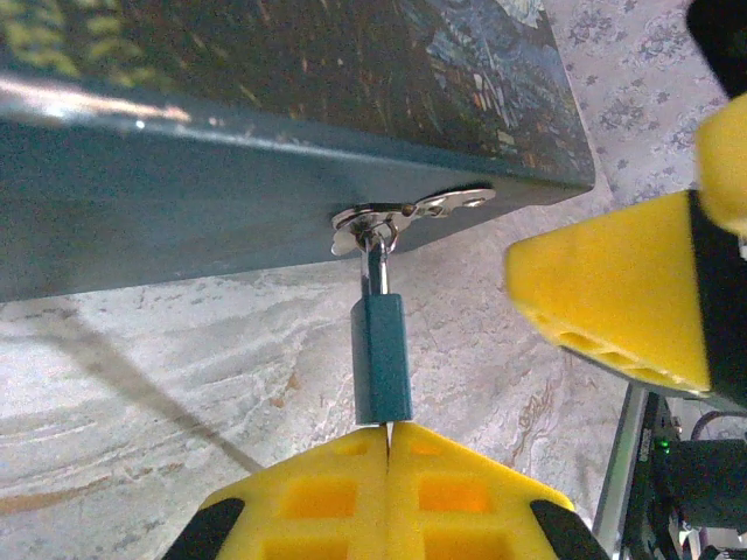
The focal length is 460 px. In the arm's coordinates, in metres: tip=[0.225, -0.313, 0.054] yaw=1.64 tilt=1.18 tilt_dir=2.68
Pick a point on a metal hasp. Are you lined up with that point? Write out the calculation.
Metal hasp: pixel (409, 212)
Where the gripper would land if lowered straight down: (263, 460)
Offset right in the image ≈ -0.010 m (as if seen from straight overhead; perspective puts the point's pixel right of the landing spot)
Offset up in the image ≈ 0.047 m
Image right, in the arm's axes = (cos(yaw), sin(yaw)) = (cos(1.64), sin(1.64)) = (-0.069, 0.998)
Image up, in the arm's axes = (-sin(yaw), cos(yaw)) = (-0.998, -0.069)
Move = offset right · image right + offset up · image up = -0.010 · (-0.069, 0.998) + 0.047 · (-0.998, -0.069) = (-0.046, -0.013) m
Target = tip + move = (0.225, -0.313) + (-0.046, -0.013) = (0.179, -0.326) m
Length of the move = √((-0.046)² + (-0.013)²) = 0.048 m
Lined up (within 0.02 m)? 0.048 ≥ 0.02, so no
